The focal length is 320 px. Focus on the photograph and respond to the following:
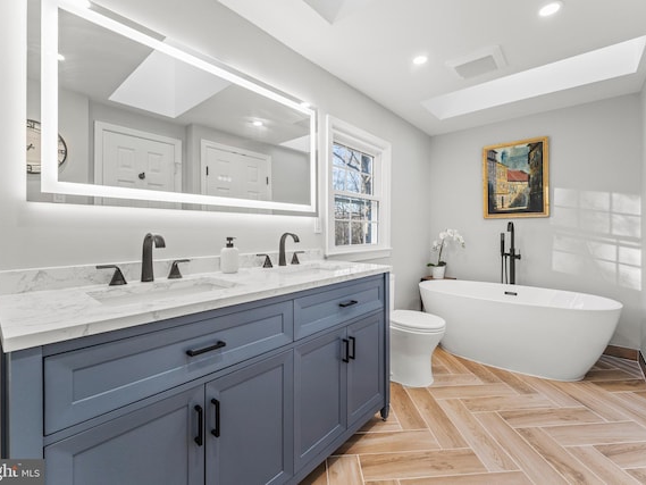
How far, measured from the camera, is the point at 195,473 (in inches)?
40.2

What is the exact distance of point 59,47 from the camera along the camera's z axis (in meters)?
1.27

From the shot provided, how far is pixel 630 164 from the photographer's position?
2.93 m

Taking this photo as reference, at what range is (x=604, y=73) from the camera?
8.68 feet

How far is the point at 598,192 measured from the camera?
307 cm

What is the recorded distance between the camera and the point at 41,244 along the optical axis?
1.23 meters

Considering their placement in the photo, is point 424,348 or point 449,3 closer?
point 449,3

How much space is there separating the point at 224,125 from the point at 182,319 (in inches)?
48.7

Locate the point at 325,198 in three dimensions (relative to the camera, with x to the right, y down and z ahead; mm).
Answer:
(20, -339, 2457)

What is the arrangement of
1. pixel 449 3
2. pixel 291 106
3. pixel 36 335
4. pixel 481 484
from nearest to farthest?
pixel 36 335
pixel 481 484
pixel 449 3
pixel 291 106

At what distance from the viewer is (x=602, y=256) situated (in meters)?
3.04

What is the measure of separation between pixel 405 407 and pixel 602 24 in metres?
2.75

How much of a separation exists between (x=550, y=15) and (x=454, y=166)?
2126mm

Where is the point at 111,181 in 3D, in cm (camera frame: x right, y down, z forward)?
(-90, -26, 140)

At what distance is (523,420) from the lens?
2.01 meters

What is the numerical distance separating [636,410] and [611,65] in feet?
8.66

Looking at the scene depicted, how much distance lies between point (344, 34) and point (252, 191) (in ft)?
3.89

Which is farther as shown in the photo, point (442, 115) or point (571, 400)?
point (442, 115)

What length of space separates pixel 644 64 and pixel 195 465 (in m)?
3.75

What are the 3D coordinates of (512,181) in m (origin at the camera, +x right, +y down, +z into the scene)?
(2.12, -0.69, 3.56)

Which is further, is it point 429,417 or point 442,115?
point 442,115

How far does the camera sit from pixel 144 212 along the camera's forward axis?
4.95ft

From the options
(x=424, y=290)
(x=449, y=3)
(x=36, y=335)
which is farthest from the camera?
(x=424, y=290)
